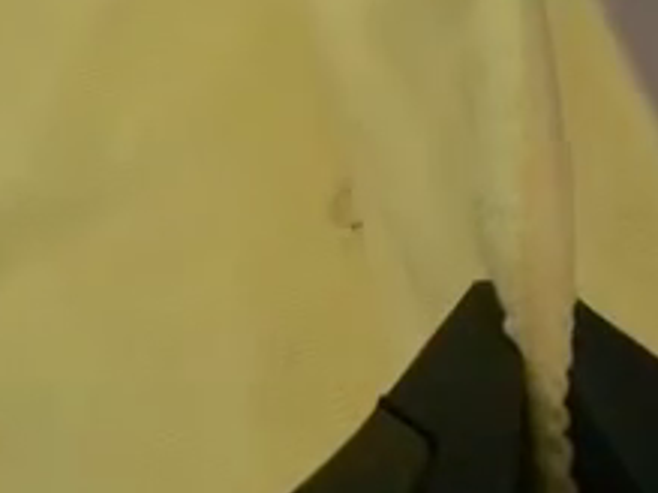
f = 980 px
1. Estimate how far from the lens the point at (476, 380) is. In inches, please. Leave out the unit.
3.1
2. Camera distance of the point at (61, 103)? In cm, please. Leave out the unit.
27.9
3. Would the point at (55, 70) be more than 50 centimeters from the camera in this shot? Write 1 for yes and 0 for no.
0
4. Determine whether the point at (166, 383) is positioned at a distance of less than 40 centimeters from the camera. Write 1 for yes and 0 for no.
1
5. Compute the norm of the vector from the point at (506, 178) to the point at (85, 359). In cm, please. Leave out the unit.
16.9
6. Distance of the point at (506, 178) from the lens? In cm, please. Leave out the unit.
11.1
